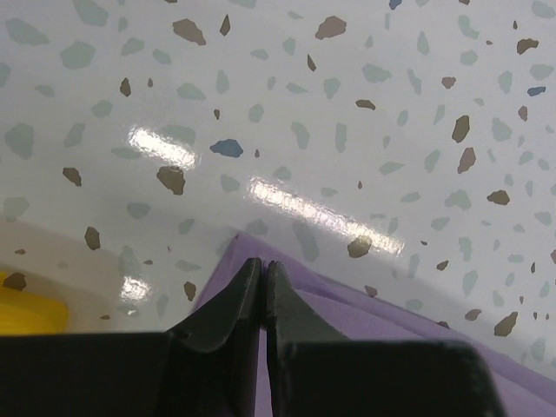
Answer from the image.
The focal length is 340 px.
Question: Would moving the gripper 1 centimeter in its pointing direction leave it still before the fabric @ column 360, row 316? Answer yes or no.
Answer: Yes.

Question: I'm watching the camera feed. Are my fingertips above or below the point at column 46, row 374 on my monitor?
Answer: Above.

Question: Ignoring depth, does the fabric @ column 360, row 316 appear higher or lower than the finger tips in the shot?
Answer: Lower.

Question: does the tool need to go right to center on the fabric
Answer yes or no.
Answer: Yes.

